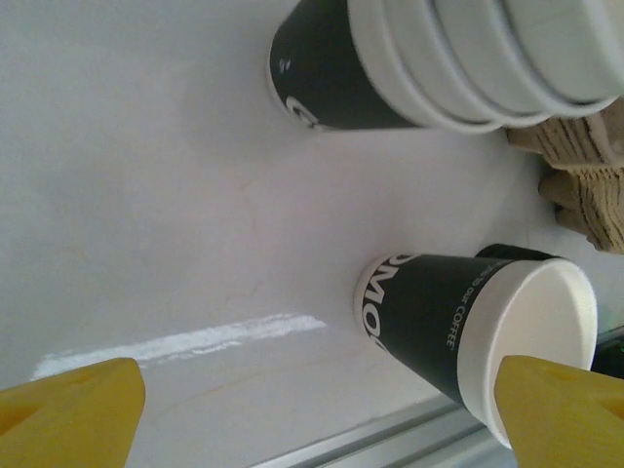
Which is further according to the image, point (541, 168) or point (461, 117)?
point (541, 168)

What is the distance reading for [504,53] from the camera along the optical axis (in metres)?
0.092

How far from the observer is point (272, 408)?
0.229m

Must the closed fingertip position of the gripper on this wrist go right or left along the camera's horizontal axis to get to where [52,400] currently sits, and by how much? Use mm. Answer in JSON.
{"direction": "left", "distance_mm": 50}

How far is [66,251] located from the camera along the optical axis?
0.168m

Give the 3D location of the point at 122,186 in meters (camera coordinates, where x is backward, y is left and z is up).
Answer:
(-0.177, 0.088, 0.022)

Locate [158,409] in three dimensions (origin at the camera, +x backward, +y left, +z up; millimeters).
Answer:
(-195, 79, -91)

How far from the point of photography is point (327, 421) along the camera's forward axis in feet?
0.822

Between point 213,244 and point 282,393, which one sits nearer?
point 213,244

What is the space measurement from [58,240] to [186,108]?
0.084 meters

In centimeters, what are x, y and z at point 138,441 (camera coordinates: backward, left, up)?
(-19.2, 8.8, -10.5)

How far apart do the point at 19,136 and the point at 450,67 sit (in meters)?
0.167

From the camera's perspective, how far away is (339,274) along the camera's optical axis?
24.4 centimetres

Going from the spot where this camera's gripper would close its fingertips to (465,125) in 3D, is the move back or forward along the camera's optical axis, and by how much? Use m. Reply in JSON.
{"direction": "forward", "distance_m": 0.036}

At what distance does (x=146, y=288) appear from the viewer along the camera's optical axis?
0.612ft

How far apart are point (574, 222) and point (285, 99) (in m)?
0.289

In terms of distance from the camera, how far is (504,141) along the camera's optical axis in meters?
0.313

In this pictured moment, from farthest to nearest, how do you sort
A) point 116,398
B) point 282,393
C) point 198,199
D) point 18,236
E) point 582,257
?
1. point 582,257
2. point 282,393
3. point 198,199
4. point 18,236
5. point 116,398

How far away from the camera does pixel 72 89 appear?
16.3 cm

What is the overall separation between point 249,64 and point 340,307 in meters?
0.153

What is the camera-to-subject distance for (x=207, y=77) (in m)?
0.191

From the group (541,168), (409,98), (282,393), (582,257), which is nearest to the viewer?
(409,98)

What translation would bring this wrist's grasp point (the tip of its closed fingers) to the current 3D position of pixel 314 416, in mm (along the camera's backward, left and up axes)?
(-151, 0, -83)

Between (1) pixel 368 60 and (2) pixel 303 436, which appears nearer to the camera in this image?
(1) pixel 368 60

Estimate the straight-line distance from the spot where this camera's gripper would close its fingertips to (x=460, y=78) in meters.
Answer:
0.088

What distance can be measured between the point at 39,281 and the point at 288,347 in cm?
13.2

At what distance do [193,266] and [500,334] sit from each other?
146mm
